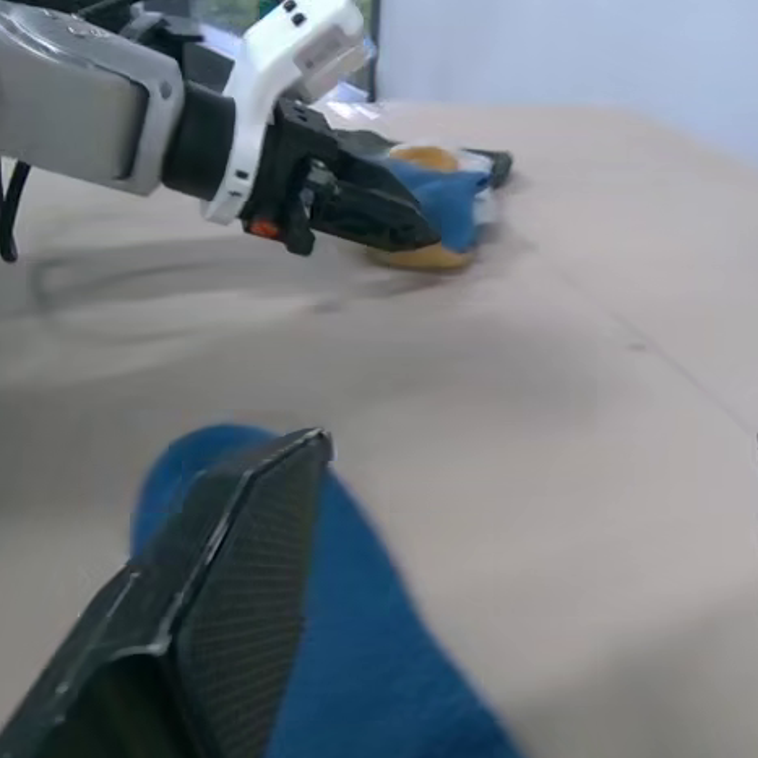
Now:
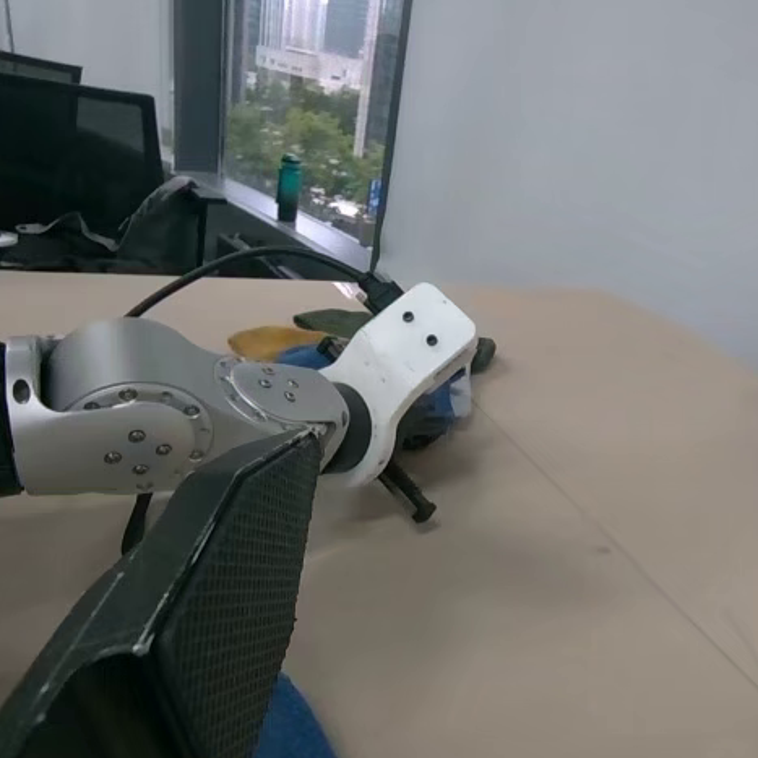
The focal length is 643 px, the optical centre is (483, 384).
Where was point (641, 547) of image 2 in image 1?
[676, 342]
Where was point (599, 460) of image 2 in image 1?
[628, 264]
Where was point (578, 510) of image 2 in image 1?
[608, 309]
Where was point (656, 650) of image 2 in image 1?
[696, 432]
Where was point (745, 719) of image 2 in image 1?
out of view
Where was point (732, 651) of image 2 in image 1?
out of view
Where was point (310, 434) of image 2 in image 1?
on the gripper
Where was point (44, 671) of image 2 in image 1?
on the gripper
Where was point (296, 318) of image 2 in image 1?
hidden
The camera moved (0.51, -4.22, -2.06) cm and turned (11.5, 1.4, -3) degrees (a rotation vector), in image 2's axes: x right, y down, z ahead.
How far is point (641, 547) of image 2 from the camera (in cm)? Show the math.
In image 1: (676, 342)
Lens distortion: small
Corrected for the turn = (676, 342) rotated by (-11.5, -1.4, 3) degrees = (659, 481)
Parallax in y = 481 - 547 = -66 px
Pixels from centre = 481 - 384 = 97 px
Depth = (focal length * move down - pixels from centre * move ahead) / parallax = (643 * (-4.22) - 97 * (-2.06)) / (-66) = (-2713.46 - (-199.82)) / (-66) = -2513.64 / (-66) = 38.1 cm
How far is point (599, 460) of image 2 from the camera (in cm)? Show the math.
In image 1: (628, 264)
Lens distortion: small
Corrected for the turn = (628, 264) rotated by (-11.5, -1.4, 3) degrees = (612, 402)
Parallax in y = 402 - 460 = -58 px
Pixels from centre = 402 - 384 = 18 px
Depth = (focal length * move down - pixels from centre * move ahead) / parallax = (643 * (-4.22) - 18 * (-2.06)) / (-58) = (-2713.46 - (-37.08)) / (-58) = -2676.38 / (-58) = 46.1 cm
